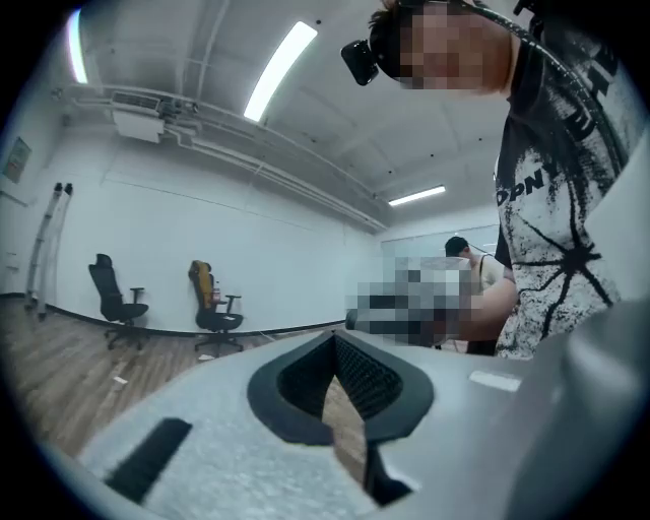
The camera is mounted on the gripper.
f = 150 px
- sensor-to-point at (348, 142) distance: 8.5 feet
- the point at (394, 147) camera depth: 8.6 feet
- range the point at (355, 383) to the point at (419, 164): 13.8 feet
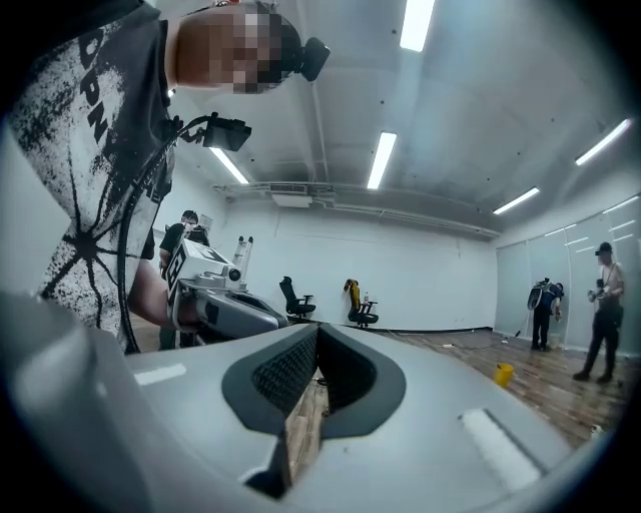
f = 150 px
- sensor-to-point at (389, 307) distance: 11.0 feet
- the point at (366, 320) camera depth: 10.4 feet
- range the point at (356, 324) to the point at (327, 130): 13.1 feet
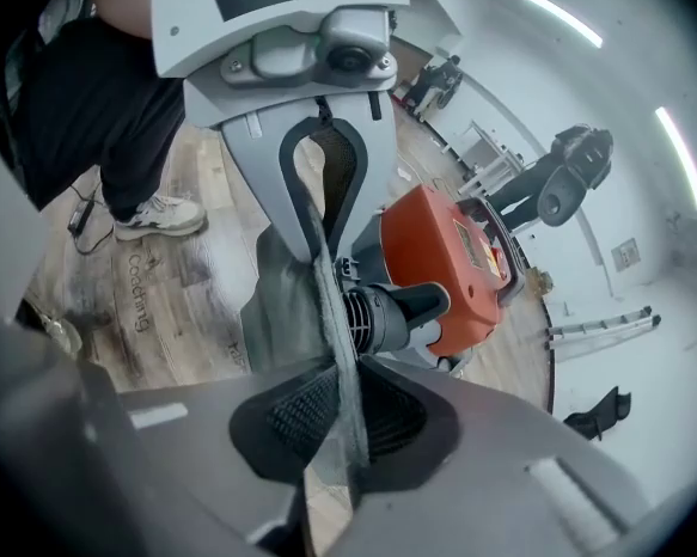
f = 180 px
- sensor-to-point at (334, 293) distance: 0.4 feet
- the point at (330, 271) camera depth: 0.4 feet
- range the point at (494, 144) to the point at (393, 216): 11.1 feet
